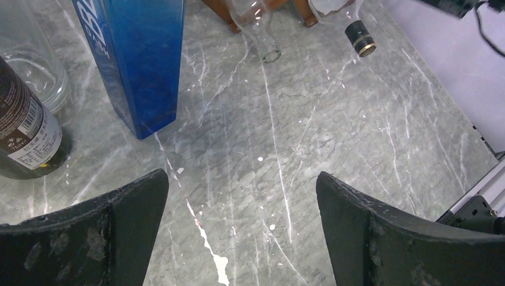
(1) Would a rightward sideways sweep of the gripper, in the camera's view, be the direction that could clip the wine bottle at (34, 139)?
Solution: No
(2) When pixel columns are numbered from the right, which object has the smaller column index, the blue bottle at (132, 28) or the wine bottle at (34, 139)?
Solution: The blue bottle
